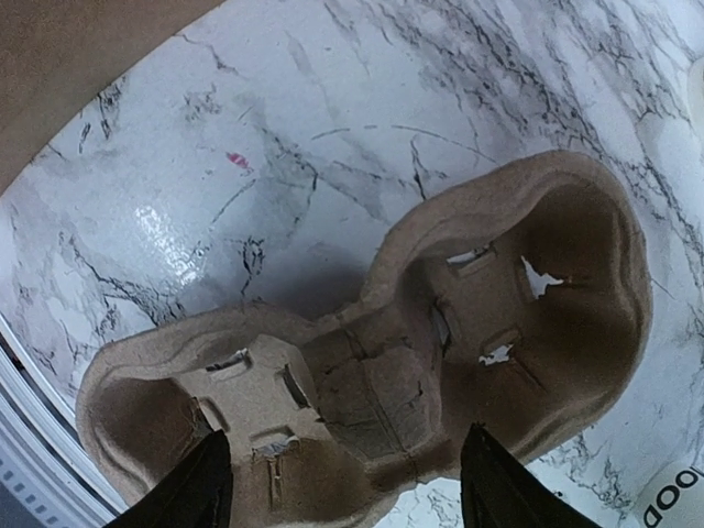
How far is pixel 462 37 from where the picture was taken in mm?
130

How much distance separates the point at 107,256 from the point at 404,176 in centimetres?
12.4

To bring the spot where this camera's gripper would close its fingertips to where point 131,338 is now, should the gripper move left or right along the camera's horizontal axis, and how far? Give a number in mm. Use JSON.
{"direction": "left", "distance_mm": 63}

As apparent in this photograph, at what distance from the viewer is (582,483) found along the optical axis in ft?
0.58

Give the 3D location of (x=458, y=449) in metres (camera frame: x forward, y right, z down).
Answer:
(0.117, 0.040, 0.066)

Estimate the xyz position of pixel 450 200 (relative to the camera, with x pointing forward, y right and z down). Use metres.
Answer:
(0.097, 0.028, -0.016)

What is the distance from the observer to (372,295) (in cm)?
9.9

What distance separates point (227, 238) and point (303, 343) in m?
0.06

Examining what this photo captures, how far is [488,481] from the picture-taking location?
74 millimetres

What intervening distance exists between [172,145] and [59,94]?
65 mm

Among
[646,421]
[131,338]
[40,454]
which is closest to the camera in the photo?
[131,338]

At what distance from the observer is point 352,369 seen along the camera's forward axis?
0.10 m

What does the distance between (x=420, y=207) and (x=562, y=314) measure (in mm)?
89

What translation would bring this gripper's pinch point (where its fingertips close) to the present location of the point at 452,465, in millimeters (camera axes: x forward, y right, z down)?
(19, 36, 18)

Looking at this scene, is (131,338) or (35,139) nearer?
(131,338)

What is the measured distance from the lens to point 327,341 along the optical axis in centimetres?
10.5

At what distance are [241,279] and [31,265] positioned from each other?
105mm

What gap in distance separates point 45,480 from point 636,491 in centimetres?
40.8

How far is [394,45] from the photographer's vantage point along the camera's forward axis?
0.13 metres

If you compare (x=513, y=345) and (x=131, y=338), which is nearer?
(x=131, y=338)

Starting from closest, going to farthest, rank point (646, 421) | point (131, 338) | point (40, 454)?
point (131, 338), point (40, 454), point (646, 421)

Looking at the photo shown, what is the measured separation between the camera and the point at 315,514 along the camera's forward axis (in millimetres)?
118

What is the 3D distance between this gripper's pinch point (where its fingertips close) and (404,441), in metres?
0.02

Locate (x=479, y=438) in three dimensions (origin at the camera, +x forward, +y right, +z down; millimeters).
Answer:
(85, 34, 45)

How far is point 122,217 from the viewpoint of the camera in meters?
0.13

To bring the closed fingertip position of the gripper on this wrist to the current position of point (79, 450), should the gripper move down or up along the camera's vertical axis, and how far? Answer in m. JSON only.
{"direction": "down", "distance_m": 0.051}
